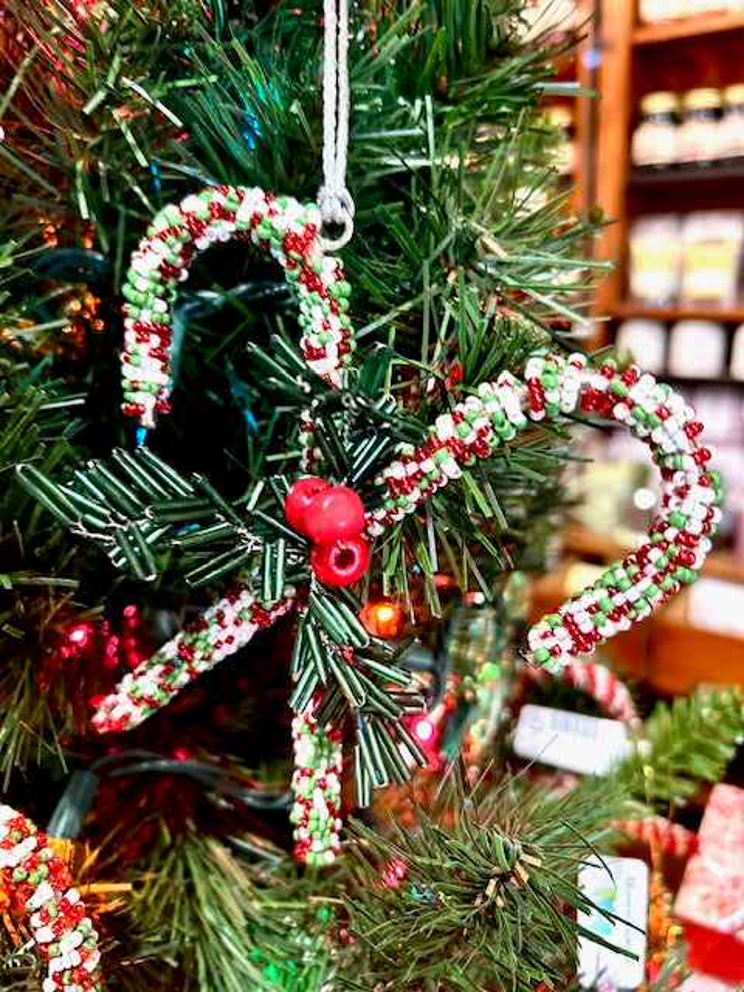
<question>Range to the white tag at [622, 932]? Reply in plain English.</question>
<answer>Somewhere near 29.8 cm.</answer>
<question>ok so point [219, 698] and the red berry cluster, which one is further away from the camera in this shot
Reply in plain English.</question>
<answer>It's point [219, 698].</answer>
<question>At what distance from the camera does the beaded ornament at [411, 461] appear? Reply in plain English.</question>
<answer>26.0 cm.</answer>
<question>the depth at point [425, 543]? Reply in plain English.</question>
<answer>Its depth is about 27.3 cm.</answer>
<question>Depth to point [684, 507], please. Reply in plain English.</question>
<answer>Its depth is about 26.0 cm.</answer>
<question>the depth at point [141, 186]? Reply in plain English.</question>
<answer>I'd estimate 30.0 cm.</answer>
